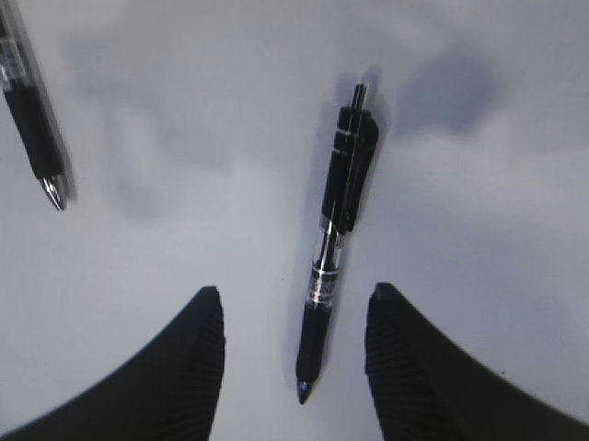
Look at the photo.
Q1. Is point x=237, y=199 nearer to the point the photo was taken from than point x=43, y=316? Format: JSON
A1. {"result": true}

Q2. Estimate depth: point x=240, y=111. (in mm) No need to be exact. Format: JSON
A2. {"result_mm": 181}

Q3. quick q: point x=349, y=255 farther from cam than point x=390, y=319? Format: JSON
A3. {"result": true}

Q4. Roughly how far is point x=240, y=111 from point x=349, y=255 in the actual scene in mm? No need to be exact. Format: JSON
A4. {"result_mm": 75}

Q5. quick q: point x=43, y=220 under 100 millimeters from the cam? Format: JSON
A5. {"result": false}

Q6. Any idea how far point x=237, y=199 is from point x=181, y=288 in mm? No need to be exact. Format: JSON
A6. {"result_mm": 57}

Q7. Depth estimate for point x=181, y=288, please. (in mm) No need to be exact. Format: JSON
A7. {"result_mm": 217}

